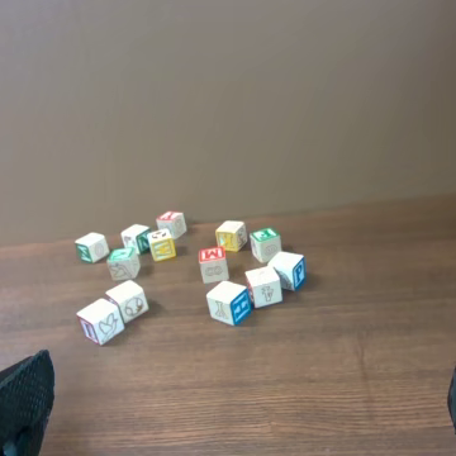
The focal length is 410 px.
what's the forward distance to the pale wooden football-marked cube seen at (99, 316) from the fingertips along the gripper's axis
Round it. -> Moving straight along its axis, the tool tip reaches the level of the pale wooden football-marked cube seen at (99, 316) after 0.26m.
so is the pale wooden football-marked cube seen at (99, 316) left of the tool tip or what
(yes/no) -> yes
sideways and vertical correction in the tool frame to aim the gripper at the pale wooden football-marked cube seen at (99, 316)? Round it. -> The in-plane displacement from the gripper axis to the pale wooden football-marked cube seen at (99, 316) amounts to 0.15m left and 0.18m down.
